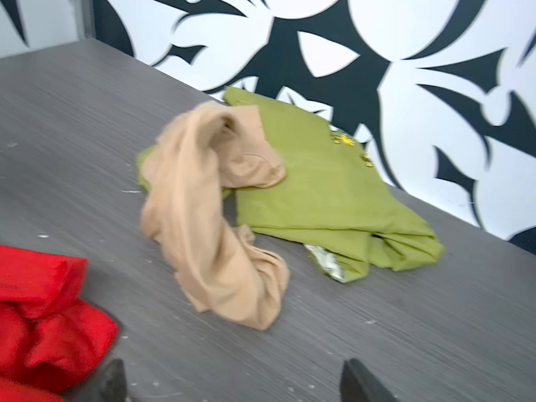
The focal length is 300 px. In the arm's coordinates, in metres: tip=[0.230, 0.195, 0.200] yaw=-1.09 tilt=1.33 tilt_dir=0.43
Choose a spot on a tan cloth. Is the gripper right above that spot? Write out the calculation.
Tan cloth: at (212, 152)
Spot straight below the gripper: below the picture
Gap right in the picture ≈ -0.011 m
Gap up in the picture ≈ 0.211 m
Picture right, in the arm's axes = (cos(yaw), sin(yaw)) = (cos(-1.09), sin(-1.09)) = (0.462, -0.887)
Picture up, in the arm's axes = (-sin(yaw), cos(yaw)) = (0.887, 0.462)
Move = gap right × picture right + gap up × picture up = -0.011 × (0.462, -0.887) + 0.211 × (0.887, 0.462) = (0.182, 0.107) m
Target = tip + move = (0.230, 0.195) + (0.182, 0.107) = (0.412, 0.302) m
Distance to move = √(0.182² + 0.107²) = 0.211 m
Lined up (within 0.02 m)? 0.211 ≥ 0.02, so no
